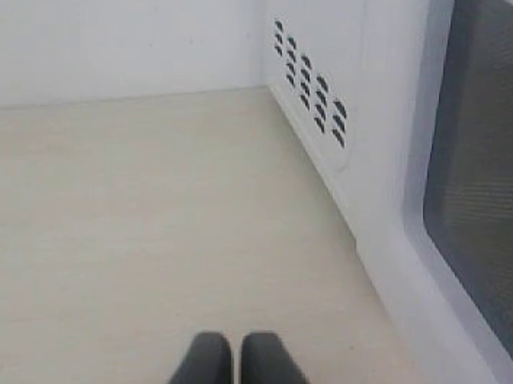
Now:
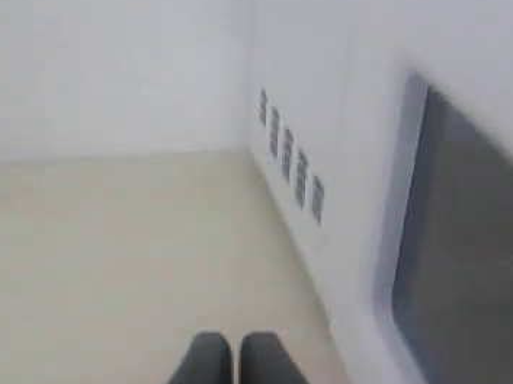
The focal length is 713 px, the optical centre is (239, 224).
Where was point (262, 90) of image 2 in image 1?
[276, 21]
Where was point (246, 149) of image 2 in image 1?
[263, 85]
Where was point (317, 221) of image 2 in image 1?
[339, 143]
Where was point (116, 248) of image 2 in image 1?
[137, 185]
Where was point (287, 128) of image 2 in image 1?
[303, 55]
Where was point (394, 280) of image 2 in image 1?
[423, 192]
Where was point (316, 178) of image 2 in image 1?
[336, 100]
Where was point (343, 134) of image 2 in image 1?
[365, 47]
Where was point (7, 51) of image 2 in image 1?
out of view
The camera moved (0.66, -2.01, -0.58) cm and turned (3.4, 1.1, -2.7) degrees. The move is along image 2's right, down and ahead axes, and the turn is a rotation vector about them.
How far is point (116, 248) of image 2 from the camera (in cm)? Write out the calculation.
In image 1: (137, 185)
Lens distortion: small
Without the rotation = (137, 185) rotated by (-3.4, -1.1, 2.7) degrees = (124, 222)
Shift in y = 222 - 248 = -26 px
Pixels from centre = 222 - 224 = -2 px
Depth = (focal length · move down - pixels from centre · move ahead) / shift = (713 · (-2.01) - (-2) · (-0.58)) / (-26) = (-1433.13 - 1.16) / (-26) = -1434.29 / (-26) = 55.2 cm
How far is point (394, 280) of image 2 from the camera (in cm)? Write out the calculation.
In image 1: (423, 192)
Lens distortion: small
Without the rotation = (423, 192) rotated by (-3.4, -1.1, 2.7) degrees = (409, 243)
Shift in y = 243 - 280 = -37 px
Pixels from centre = 243 - 224 = 19 px
Depth = (focal length · move down - pixels from centre · move ahead) / shift = (713 · (-2.01) - 19 · (-0.58)) / (-37) = (-1433.13 - (-11.02)) / (-37) = -1422.11 / (-37) = 38.4 cm
